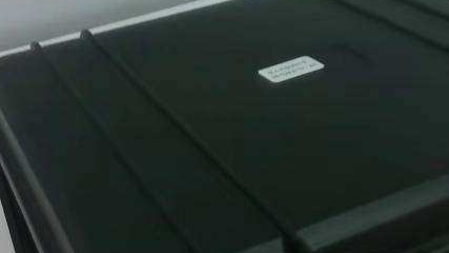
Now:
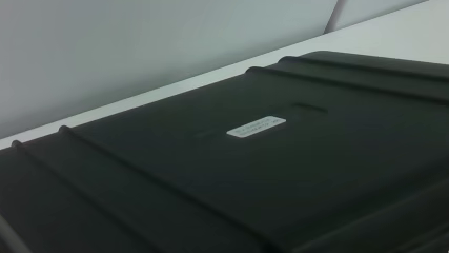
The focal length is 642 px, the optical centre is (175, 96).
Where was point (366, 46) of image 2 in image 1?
out of view
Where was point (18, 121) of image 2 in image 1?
[42, 28]
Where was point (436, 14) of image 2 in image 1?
out of view
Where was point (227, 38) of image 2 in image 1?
out of view
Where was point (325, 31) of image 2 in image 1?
out of view
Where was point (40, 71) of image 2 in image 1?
out of view
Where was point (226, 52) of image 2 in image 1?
out of view
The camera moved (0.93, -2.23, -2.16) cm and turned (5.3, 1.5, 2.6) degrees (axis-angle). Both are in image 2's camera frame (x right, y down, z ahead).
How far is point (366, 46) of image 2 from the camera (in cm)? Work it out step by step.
Same point in image 1: out of view, so can't triangulate
Depth by eye ≈ 64.1 cm
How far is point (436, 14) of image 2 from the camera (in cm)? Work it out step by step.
Same point in image 1: out of view, so can't triangulate
Depth by eye ≈ 69.0 cm
